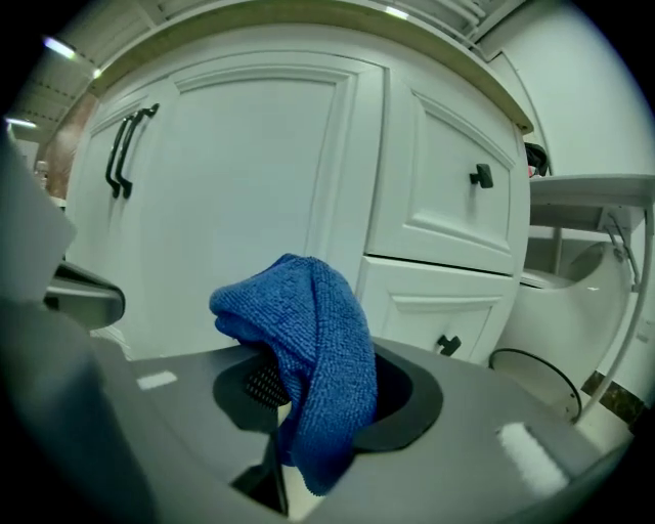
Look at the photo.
Q: Say the depth of the cloth seen at (312, 338). In mm, please. Leave out the unit.
A: 63
Q: For this image, determine the depth of the surface at (452, 270). In mm, please. Leave out the unit.
A: 147
Q: The cloth seen at (312, 338) to the surface at (330, 308), how far in mm? Leave out the unit.
A: 16
Q: the depth at the surface at (378, 177) in mm? Leave out the unit.
A: 123
Q: So how far away from us is the surface at (330, 308) in this picture in mm? Leave out the unit.
A: 73
Q: What depth does the camera see the surface at (304, 316) at in mm? Leave out the unit.
A: 70
Q: What's the as-the-crow-flies distance from the surface at (304, 316) to the surface at (341, 309) in mm? Leave out the unit.
A: 18
